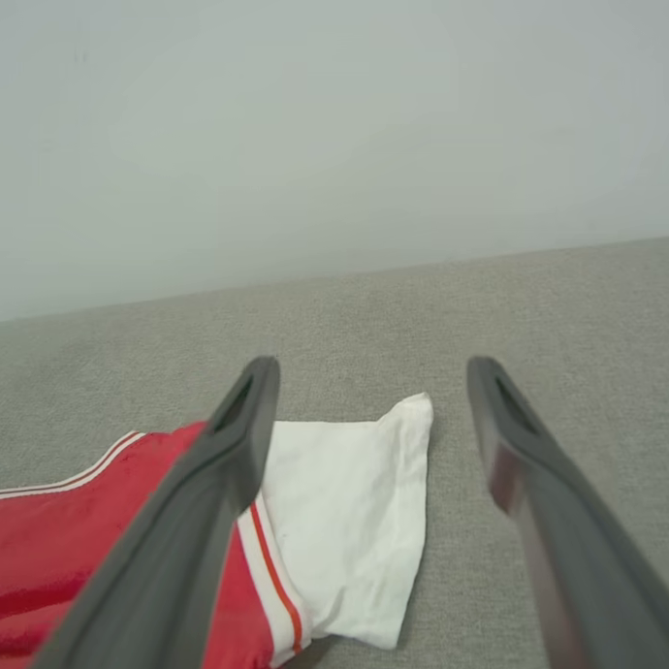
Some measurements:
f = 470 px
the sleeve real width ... 8.9 centimeters
